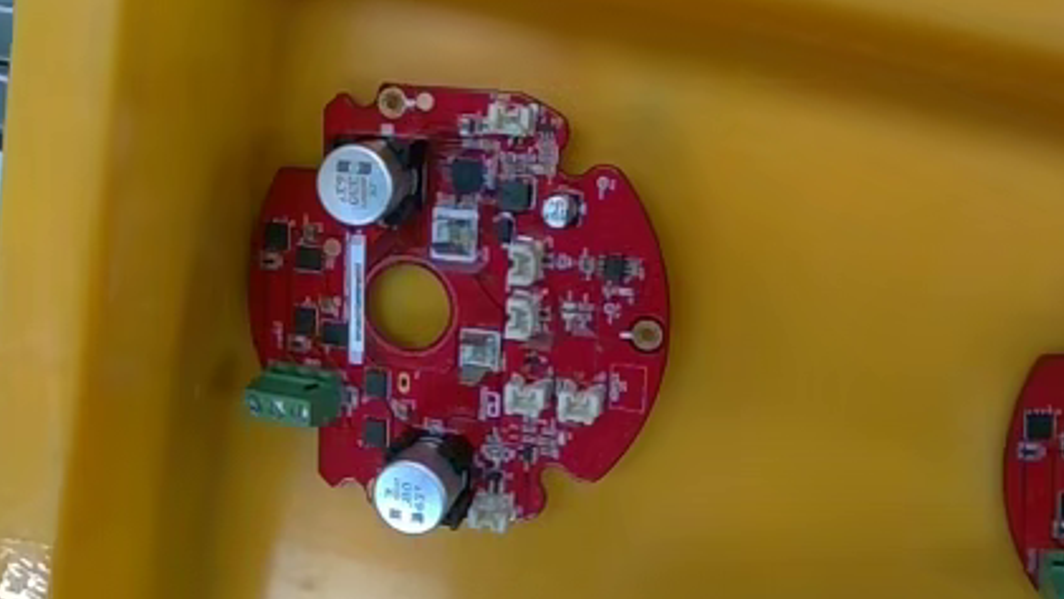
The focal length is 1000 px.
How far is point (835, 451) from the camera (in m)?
0.21
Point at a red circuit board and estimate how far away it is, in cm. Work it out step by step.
Pixel: (574, 350)
Opposite edges: (251, 288), (669, 327)
Apparent size = sqrt((669 - 251)^2 + (327 - 288)^2) = 420 px
Real size ≈ 9.1 cm
Distance = focal length * real size / apparent size = 1000 * 9.1 / 420 = 21.7 cm
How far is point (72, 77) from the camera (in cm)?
15.2
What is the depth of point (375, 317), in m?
0.21
